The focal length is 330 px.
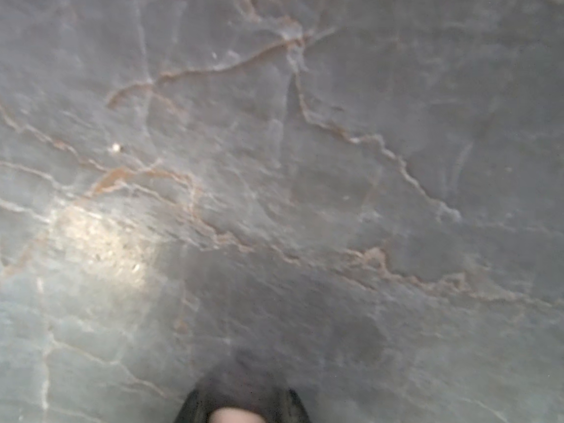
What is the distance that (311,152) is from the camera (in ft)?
0.269

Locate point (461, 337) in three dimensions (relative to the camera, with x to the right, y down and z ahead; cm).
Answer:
(4.8, 3.3, 9.8)

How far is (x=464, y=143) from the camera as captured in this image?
8.7 cm

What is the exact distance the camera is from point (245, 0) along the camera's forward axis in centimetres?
7.4

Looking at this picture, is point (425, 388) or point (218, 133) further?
point (425, 388)

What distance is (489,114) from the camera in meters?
0.086

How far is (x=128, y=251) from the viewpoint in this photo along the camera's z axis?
8.0cm

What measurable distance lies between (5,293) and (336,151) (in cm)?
9.2

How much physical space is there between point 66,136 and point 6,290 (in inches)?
1.66

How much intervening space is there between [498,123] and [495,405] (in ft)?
0.246

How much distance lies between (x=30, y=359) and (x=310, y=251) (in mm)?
82

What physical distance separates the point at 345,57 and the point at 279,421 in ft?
0.299

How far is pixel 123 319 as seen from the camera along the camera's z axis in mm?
84

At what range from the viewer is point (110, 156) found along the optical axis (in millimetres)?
75

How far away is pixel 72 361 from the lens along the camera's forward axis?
84 mm

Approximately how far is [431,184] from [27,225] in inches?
3.98

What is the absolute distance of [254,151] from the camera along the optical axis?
8.0 centimetres

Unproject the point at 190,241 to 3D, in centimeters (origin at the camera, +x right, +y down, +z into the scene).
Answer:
(-2.4, 0.7, 8.2)

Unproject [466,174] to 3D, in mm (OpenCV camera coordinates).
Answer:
(44, -8, 89)

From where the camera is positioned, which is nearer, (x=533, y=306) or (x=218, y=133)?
(x=218, y=133)
